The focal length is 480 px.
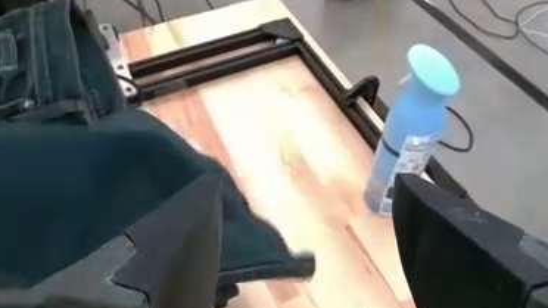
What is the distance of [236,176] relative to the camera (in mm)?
671

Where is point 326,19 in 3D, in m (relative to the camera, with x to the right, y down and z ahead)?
(0.263, -0.676, 2.354)

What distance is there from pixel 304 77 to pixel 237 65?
4.49 inches

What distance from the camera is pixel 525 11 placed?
250.4 cm

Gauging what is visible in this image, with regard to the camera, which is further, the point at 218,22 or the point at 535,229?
the point at 535,229

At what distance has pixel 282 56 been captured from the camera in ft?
2.70

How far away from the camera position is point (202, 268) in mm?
86

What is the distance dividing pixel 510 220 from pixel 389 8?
1.26 m

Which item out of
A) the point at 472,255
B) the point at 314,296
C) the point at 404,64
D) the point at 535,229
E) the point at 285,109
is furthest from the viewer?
the point at 404,64

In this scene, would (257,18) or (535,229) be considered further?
(535,229)

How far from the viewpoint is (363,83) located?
744mm

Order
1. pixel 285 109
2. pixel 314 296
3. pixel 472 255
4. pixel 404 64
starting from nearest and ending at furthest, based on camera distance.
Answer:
pixel 472 255 < pixel 314 296 < pixel 285 109 < pixel 404 64

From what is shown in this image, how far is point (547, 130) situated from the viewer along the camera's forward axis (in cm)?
198.7

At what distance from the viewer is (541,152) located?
190.7 centimetres

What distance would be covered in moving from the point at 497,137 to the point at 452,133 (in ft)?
0.58

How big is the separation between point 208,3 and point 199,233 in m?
2.45

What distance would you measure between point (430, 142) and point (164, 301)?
0.49m

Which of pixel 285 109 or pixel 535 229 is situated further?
pixel 535 229

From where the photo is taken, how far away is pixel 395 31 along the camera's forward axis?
233.0 centimetres

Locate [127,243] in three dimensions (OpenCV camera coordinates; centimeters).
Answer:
(-2.2, 1.3, 7.2)

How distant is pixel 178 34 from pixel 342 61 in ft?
4.71

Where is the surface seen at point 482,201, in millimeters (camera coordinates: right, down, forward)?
(754, 168, 1756)

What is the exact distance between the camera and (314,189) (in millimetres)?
664
